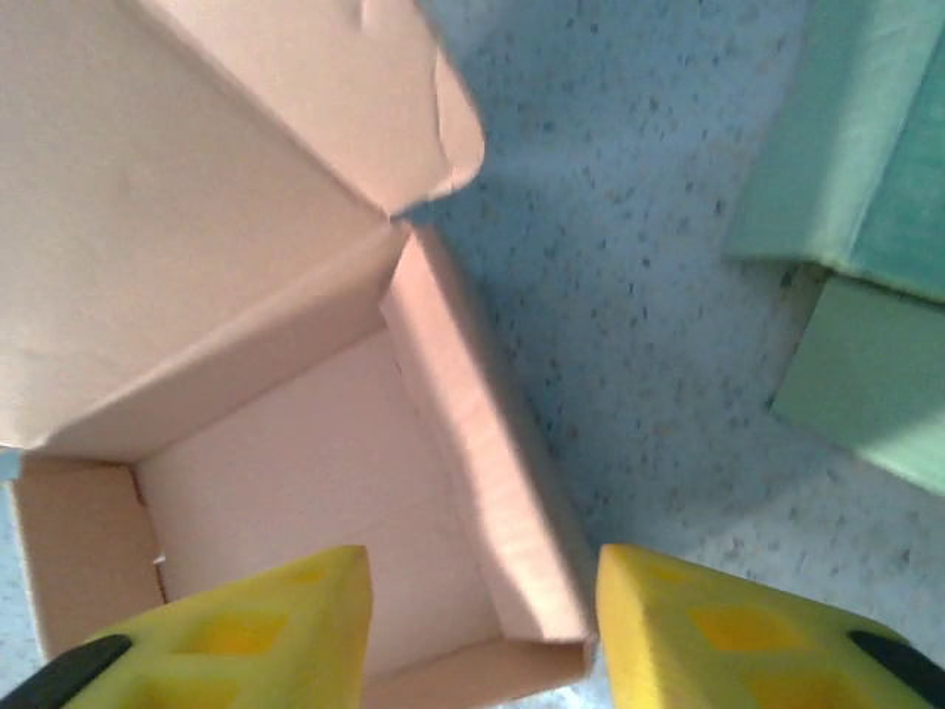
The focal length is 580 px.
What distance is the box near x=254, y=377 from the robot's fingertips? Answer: Close to 12.5 centimeters.
